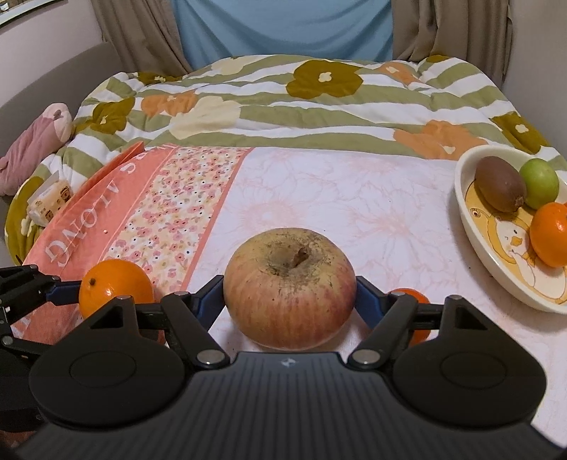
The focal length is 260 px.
Find out if pixel [385, 60] is farther than 290 cm from the camera
True or false?
False
I wonder if pixel [286, 326] is further away from the camera than the pink-white sheet at [337, 198]. True or false?
False
how far away is pixel [493, 176] from the camera in this shot
Answer in cm. Tell me briefly.
18.5 cm from the camera.
the depth at pixel [180, 309]? Answer in cm. Tell me briefly.
About 8.2 cm from the camera.
